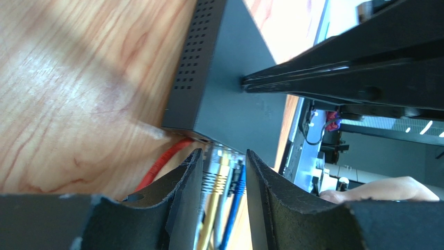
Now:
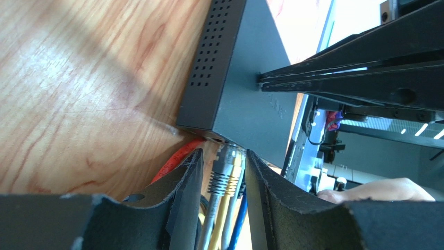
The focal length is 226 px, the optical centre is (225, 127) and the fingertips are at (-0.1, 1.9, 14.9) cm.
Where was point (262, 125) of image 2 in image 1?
[249, 125]
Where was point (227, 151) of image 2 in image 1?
[213, 151]
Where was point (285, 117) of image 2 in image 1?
[274, 117]
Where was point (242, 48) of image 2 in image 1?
[224, 53]
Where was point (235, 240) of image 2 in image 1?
[226, 238]
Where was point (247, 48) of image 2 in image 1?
[229, 52]
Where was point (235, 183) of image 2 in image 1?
[223, 182]
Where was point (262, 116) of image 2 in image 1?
[248, 117]
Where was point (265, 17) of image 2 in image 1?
[246, 23]
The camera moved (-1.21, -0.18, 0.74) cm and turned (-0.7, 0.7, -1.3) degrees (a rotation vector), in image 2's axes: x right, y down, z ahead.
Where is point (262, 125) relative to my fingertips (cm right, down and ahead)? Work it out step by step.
Match in image 1: (249, 125)
Lens distortion: small
Corrected for the turn = (249, 125) rotated by (0.7, -0.7, 1.3) degrees = (246, 123)
Parallax in x = 246 − 262 = -16 px
Pixels from centre = 246 − 225 = 21 px
Depth = (focal length × move right − pixels from centre × move ahead) ÷ parallax = (226 × (-1.21) − 21 × 0.74) ÷ (-16) = (-273.46 − 15.54) ÷ (-16) = -289 ÷ (-16) = 18.1 cm
Right of the camera = (x − centre x) × depth ÷ focal length = (262 − 225) × 18.1 ÷ 226 = 3.0 cm
Down from the camera = (y − centre y) × depth ÷ focal length = (125 − 127) × 18.1 ÷ 226 = -0.2 cm
Offset = (right, down, depth) − fingertips = (3.0, -0.2, 18.1) − (-0.1, 1.9, 14.9) = (3.1, -2.1, 3.2) cm
Is that point where the fingertips would close? no
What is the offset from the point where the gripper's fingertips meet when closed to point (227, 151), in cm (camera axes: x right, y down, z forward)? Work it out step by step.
Match in image 1: (213, 151)
Lens distortion: small
Corrected for the turn = (213, 151) rotated by (0.7, -0.7, 1.3) degrees = (210, 148)
Parallax in x = 210 − 227 = -17 px
Pixels from centre = 210 − 225 = -15 px
Depth = (focal length × move right − pixels from centre × move ahead) ÷ parallax = (226 × (-1.21) − (-15) × 0.74) ÷ (-17) = (-273.46 − (-11.1)) ÷ (-17) = -262.36 ÷ (-17) = 15.4 cm
Right of the camera = (x − centre x) × depth ÷ focal length = (227 − 225) × 15.4 ÷ 226 = 0.1 cm
Down from the camera = (y − centre y) × depth ÷ focal length = (151 − 127) × 15.4 ÷ 226 = 1.6 cm
Offset = (right, down, depth) − fingertips = (0.1, 1.6, 15.4) − (-0.1, 1.9, 14.9) = (0.2, -0.3, 0.5) cm
Is that point where the fingertips would close? yes
